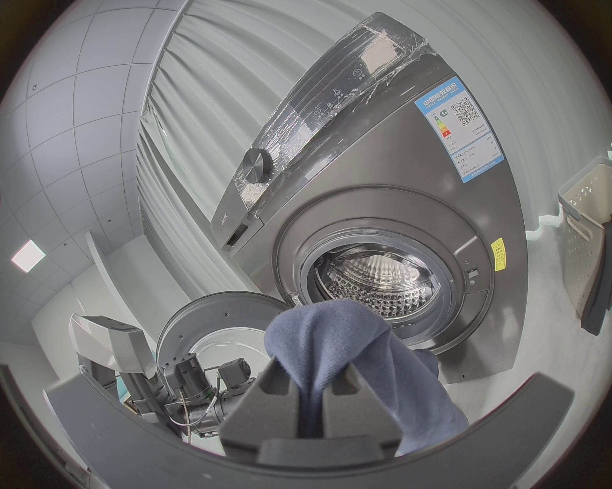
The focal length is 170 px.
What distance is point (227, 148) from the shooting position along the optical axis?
0.94 m

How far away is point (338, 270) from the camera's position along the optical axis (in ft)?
2.29

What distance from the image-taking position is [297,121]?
197 mm

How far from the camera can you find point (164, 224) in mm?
1691

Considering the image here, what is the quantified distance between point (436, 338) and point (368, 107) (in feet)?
1.44

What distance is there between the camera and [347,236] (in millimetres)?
264

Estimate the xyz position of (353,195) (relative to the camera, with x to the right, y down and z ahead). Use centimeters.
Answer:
(6.7, -7.0, 22.9)

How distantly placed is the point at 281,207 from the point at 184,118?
4.901ft

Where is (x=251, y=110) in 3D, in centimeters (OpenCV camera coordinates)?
(-31.1, -75.2, 75.2)

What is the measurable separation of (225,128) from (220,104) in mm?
180

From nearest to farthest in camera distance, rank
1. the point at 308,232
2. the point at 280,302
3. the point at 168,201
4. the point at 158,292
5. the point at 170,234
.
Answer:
the point at 308,232, the point at 280,302, the point at 168,201, the point at 170,234, the point at 158,292

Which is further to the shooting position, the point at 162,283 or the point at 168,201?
the point at 162,283

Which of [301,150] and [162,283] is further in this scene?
[162,283]

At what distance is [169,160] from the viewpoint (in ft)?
3.90

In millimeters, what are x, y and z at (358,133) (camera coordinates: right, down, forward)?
(63, -137, 176)

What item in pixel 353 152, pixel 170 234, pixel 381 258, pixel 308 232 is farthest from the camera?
pixel 170 234

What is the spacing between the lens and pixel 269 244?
1.173 ft

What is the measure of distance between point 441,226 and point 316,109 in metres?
0.23

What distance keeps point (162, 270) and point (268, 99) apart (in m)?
4.01

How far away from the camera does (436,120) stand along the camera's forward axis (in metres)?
0.13

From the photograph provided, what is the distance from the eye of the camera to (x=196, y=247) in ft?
4.80

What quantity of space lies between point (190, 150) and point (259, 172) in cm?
135.3

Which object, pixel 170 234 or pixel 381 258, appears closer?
pixel 381 258
